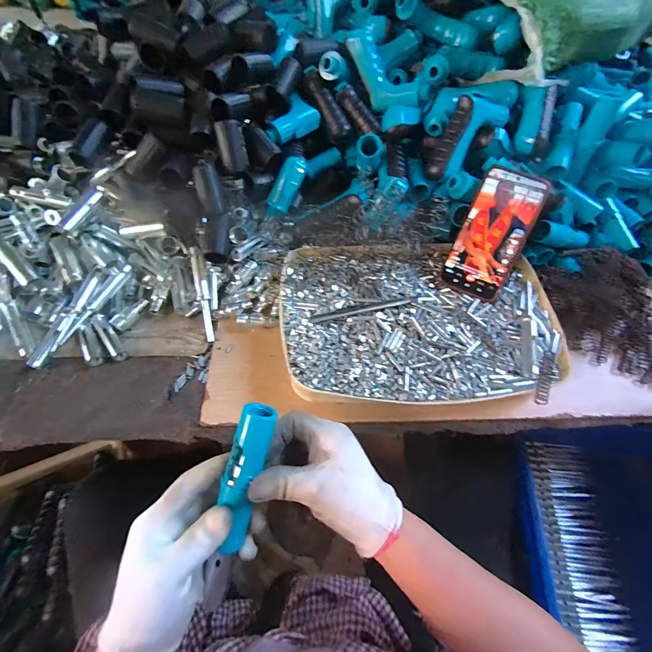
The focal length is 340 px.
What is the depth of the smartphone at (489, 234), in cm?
43.9
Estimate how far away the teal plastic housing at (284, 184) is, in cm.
48.6
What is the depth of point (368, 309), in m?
0.41
